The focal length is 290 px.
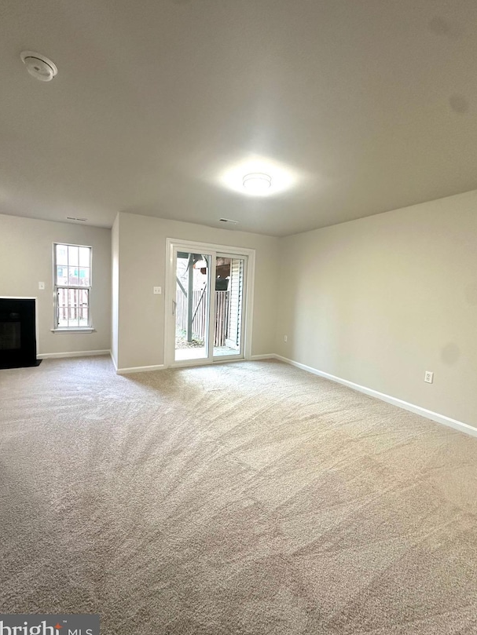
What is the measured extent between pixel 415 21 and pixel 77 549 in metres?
2.79

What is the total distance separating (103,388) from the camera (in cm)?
372

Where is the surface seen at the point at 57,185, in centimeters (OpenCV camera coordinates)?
(-197, -144, 317)

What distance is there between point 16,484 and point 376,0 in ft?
10.3

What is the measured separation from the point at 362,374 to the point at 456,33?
138 inches

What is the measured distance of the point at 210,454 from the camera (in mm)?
2362

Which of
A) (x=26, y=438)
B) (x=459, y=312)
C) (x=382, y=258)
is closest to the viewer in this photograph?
(x=26, y=438)

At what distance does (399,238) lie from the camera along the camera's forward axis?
3.50 metres

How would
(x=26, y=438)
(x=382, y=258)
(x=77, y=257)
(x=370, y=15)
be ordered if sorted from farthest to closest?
(x=77, y=257) > (x=382, y=258) > (x=26, y=438) > (x=370, y=15)

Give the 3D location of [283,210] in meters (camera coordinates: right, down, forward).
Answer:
(0.58, -1.38, 3.74)

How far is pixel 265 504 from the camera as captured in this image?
183 centimetres

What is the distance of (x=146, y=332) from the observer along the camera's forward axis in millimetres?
4520

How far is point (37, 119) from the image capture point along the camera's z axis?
1.91 meters

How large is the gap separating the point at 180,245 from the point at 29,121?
2792mm

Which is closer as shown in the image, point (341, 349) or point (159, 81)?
point (159, 81)

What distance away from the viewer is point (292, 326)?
529 centimetres

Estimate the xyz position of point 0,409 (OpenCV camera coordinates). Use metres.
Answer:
(-2.45, 0.94, 3.03)

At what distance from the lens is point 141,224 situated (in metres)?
4.30

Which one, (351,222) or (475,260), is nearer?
(475,260)

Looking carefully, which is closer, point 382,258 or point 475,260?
point 475,260

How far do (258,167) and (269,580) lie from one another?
274 cm

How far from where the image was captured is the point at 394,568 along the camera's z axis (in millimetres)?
1434

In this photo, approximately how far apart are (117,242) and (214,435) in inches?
124
